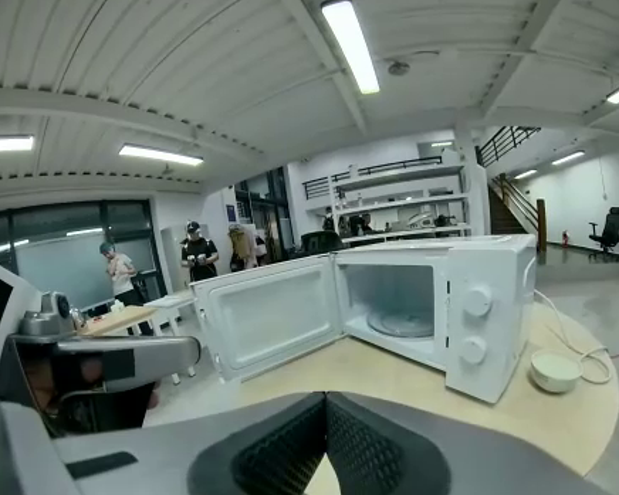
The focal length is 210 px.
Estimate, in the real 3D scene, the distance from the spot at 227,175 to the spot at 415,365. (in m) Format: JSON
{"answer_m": 4.935}
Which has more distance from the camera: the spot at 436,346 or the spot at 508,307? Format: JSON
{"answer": "spot at 436,346"}
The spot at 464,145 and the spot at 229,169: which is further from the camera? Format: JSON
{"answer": "spot at 229,169"}
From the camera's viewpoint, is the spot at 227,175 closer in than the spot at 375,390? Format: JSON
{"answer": false}
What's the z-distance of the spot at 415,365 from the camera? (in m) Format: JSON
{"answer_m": 0.394}
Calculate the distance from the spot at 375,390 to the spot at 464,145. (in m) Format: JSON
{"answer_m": 3.749}
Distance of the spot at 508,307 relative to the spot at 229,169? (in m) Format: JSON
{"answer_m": 4.917}
